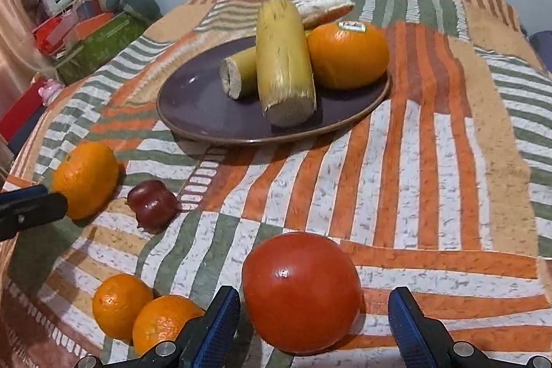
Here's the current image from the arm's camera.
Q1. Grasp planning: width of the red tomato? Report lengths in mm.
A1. 44

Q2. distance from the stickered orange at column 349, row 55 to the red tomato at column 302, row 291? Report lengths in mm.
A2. 159

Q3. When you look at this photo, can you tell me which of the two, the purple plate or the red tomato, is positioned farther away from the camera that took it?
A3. purple plate

